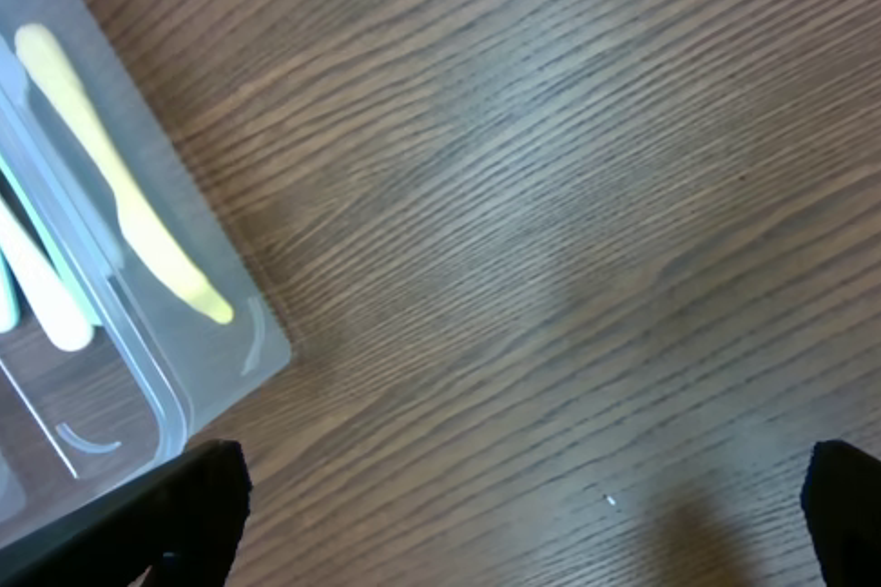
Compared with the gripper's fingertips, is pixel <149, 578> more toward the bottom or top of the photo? bottom
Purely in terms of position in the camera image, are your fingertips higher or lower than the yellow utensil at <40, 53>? lower
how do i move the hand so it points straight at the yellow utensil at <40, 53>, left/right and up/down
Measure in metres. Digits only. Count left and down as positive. (0.238, -0.044)
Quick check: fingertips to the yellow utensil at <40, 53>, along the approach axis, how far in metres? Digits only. 0.232
